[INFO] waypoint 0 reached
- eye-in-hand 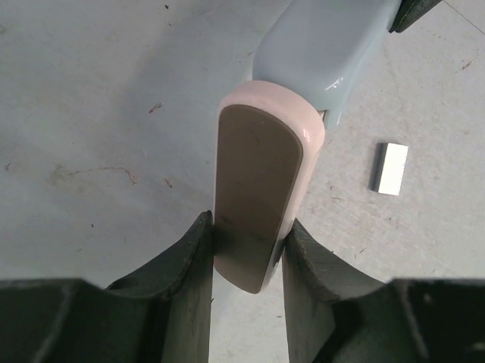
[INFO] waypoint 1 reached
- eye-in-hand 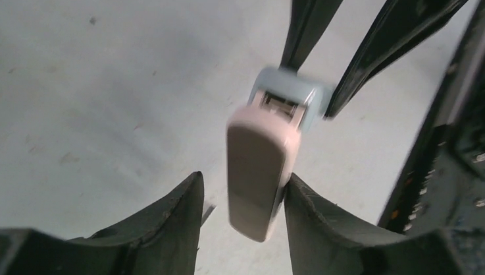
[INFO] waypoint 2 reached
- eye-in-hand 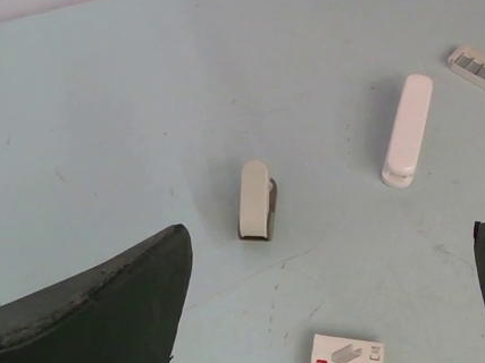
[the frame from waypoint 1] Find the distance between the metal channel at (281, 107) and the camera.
I'd estimate 0.111 meters.
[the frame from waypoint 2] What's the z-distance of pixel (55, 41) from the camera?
I'd say 0.587 meters.
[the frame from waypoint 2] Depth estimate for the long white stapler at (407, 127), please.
About 0.422 meters from the camera.
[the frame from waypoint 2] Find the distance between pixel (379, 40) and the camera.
Roughly 0.533 meters from the viewpoint.
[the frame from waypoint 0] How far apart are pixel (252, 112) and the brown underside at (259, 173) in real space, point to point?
Approximately 0.020 meters.
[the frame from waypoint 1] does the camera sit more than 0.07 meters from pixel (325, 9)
Yes
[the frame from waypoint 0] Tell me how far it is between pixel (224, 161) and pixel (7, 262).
I'd say 0.136 meters.
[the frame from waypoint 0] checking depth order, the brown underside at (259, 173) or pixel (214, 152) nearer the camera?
That would be the brown underside at (259, 173).
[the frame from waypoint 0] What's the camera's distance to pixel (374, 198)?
0.172 meters or so.
